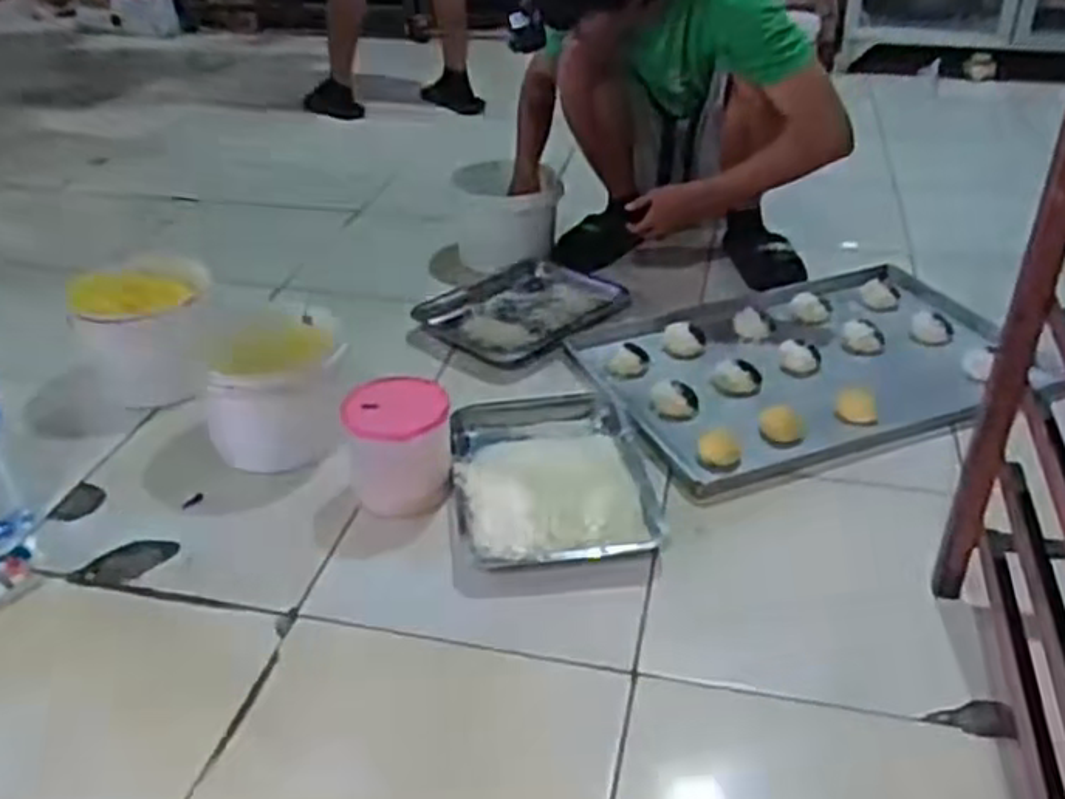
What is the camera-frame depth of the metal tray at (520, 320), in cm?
182.3
